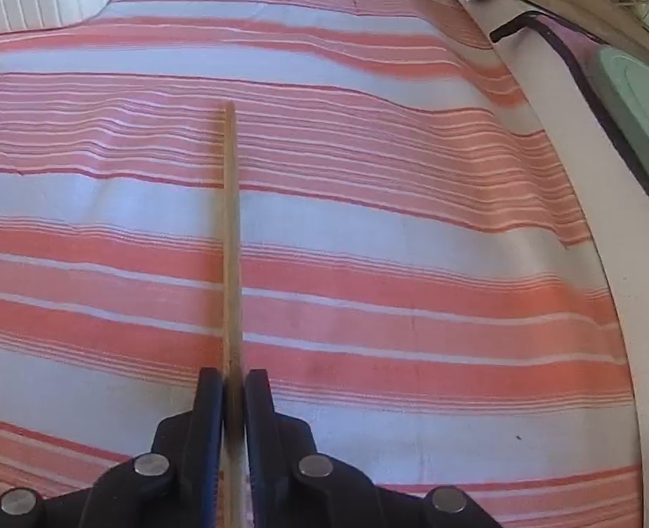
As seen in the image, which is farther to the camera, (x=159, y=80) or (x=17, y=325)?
(x=159, y=80)

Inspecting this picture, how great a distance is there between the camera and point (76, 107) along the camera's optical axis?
18.5 cm

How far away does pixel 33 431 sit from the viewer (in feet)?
0.339

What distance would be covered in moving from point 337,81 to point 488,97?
0.103 m

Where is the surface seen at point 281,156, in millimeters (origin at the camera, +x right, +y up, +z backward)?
(-18, 48, -189)

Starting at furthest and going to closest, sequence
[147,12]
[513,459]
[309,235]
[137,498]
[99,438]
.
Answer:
[147,12] > [309,235] > [513,459] > [99,438] > [137,498]

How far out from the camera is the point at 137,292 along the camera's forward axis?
0.455ft

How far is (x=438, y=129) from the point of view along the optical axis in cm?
22.4

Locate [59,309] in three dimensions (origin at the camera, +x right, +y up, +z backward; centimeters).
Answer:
(-9.0, -1.6, -12.8)

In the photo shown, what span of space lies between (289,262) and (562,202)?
0.499ft

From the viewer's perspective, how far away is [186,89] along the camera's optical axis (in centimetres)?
20.5

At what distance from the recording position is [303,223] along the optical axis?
0.557 feet

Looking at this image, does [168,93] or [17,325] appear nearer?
[17,325]

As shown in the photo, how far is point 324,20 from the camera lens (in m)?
0.272

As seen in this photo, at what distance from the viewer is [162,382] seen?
0.124m

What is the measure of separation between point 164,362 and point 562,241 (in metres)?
0.182

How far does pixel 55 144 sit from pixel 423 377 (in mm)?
188

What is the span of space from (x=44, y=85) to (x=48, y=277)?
135 mm

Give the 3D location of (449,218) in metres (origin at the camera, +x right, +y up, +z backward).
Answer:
(0.056, 0.020, -0.187)

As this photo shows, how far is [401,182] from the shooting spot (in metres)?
0.193

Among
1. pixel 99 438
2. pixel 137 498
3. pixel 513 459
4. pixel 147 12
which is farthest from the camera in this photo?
pixel 147 12

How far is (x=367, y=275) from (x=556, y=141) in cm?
15.6

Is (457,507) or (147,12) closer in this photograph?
(457,507)
